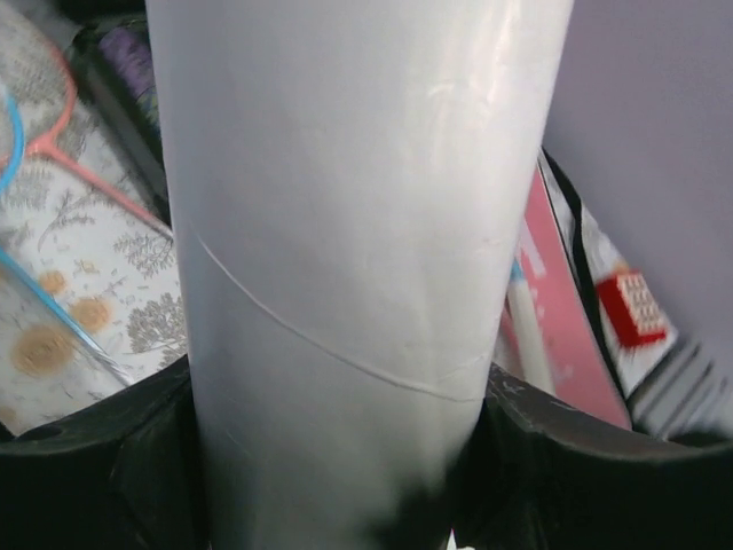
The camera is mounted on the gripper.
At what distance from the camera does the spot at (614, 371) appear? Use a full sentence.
As far as I can tell, the spot at (614, 371) is 623 millimetres from the camera.

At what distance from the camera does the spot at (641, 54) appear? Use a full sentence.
As far as I can tell, the spot at (641, 54) is 673 millimetres from the camera.

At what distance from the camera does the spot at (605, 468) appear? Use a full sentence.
As far as I can tell, the spot at (605, 468) is 49 millimetres from the camera.

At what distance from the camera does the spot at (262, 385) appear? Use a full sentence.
As far as I can tell, the spot at (262, 385) is 75 millimetres from the camera.

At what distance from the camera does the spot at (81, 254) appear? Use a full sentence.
As far as I can tell, the spot at (81, 254) is 397 millimetres from the camera.

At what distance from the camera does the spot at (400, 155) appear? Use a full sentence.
As far as I can tell, the spot at (400, 155) is 61 millimetres from the camera.

